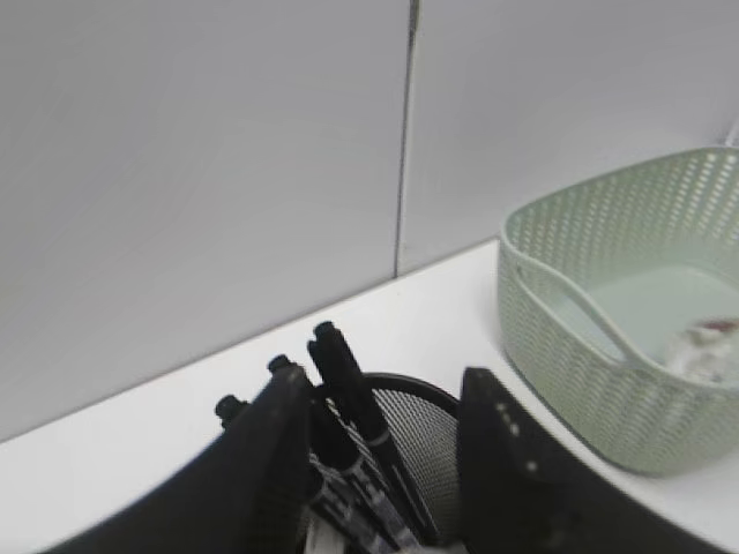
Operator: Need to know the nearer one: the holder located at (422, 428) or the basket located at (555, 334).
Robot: the holder
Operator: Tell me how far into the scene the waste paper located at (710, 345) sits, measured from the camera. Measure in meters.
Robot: 0.342 m
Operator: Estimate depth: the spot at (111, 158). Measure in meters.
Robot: 0.261 m
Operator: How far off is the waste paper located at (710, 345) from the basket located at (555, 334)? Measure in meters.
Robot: 0.125 m
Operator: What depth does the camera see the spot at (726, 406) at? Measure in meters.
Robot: 0.242 m
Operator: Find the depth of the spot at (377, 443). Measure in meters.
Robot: 0.192 m
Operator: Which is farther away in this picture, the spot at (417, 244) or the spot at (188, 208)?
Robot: the spot at (417, 244)
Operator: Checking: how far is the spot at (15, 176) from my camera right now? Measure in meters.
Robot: 0.242 m
